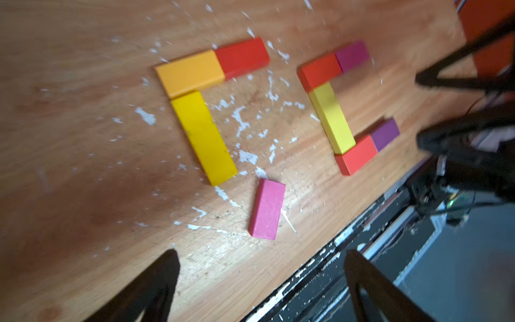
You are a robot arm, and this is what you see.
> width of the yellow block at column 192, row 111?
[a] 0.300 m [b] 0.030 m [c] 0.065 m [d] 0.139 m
[b] 0.030 m
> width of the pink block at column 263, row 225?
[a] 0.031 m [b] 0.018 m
[a] 0.031 m
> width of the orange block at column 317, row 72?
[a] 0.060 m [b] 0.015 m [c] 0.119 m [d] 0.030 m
[d] 0.030 m
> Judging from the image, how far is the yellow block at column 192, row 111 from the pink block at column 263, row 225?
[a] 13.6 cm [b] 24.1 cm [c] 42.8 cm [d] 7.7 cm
[a] 13.6 cm
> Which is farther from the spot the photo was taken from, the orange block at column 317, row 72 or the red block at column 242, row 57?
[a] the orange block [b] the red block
[a] the orange block
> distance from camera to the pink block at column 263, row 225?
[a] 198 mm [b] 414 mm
[a] 198 mm
